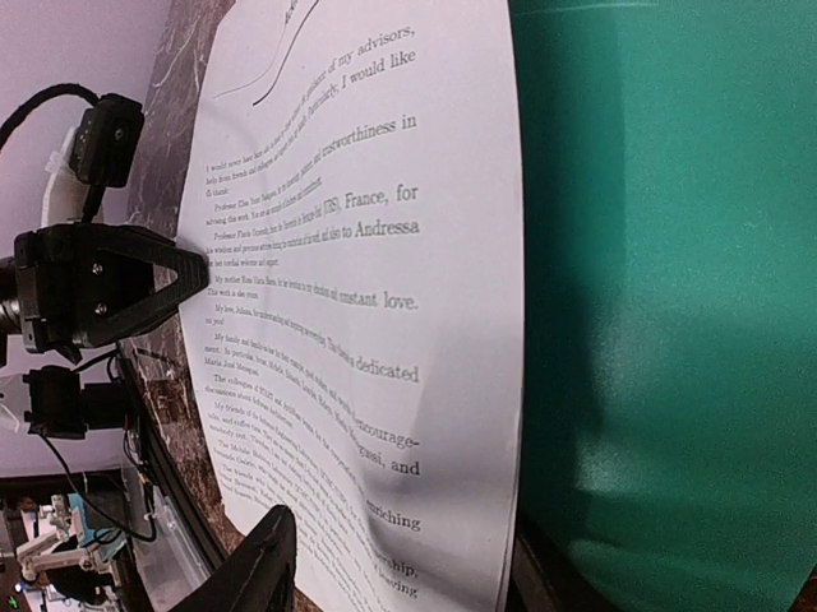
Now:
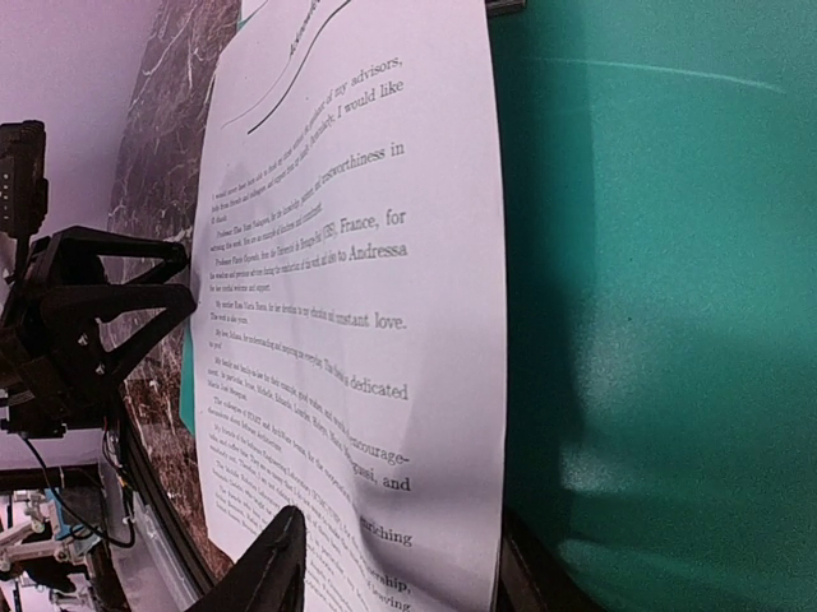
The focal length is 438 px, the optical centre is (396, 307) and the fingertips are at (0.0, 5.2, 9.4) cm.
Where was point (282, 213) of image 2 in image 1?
[286, 186]
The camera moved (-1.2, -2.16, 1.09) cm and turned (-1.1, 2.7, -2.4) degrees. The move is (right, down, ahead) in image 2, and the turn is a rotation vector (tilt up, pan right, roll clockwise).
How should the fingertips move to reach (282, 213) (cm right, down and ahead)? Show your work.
Same point in image 1: (286, 186)
Lens distortion: too large to triangulate
Estimated depth ≈ 15.1 cm
Right of the camera ≈ -4.1 cm
Down from the camera ≈ -3.4 cm
Offset = (right, down, depth) - fingertips = (-4.1, -3.4, 15.1) - (0.0, 5.2, 9.4) = (-4.1, -8.6, 5.7) cm
Is that point where the fingertips would close? no
